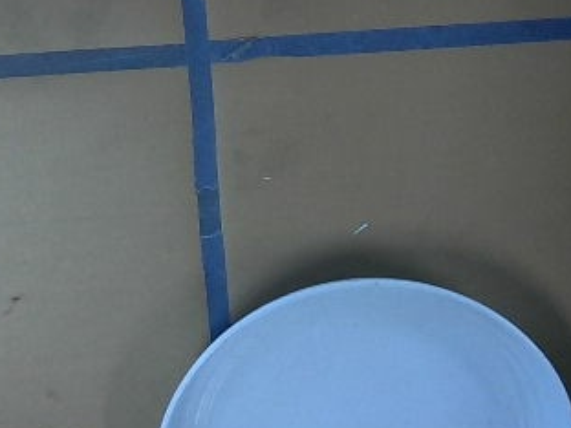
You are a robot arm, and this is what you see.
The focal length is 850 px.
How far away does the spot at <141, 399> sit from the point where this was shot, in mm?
Approximately 420 millimeters.
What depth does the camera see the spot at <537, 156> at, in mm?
Approximately 385 millimeters.
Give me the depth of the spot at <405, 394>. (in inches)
Approximately 16.6 inches.
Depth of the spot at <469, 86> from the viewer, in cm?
Approximately 37.2 centimeters.
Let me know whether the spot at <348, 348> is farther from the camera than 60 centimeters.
No.
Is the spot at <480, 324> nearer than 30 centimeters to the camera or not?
No.
